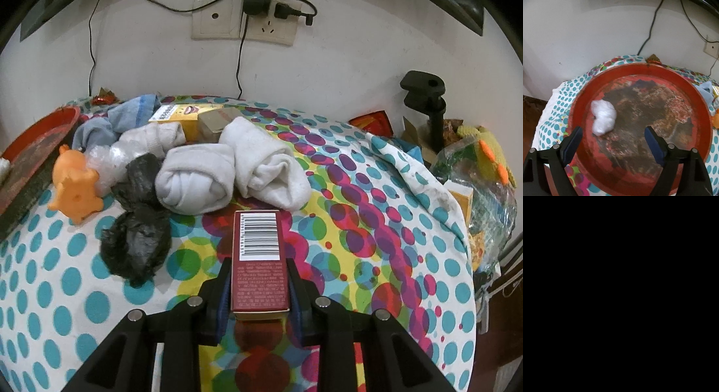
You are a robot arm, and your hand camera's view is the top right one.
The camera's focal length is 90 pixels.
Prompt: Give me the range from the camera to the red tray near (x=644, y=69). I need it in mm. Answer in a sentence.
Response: In camera coordinates, the red tray near (x=644, y=69) has a depth of 273 mm.

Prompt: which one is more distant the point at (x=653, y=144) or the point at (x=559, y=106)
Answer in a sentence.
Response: Given the point at (x=653, y=144) and the point at (x=559, y=106), the farther one from the lens is the point at (x=559, y=106).

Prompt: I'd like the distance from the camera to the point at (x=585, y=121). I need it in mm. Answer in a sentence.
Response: From where the picture was taken, the point at (x=585, y=121) is about 192 mm away.

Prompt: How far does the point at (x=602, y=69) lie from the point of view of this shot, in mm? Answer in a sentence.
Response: The scene depth at the point at (x=602, y=69) is 301 mm.

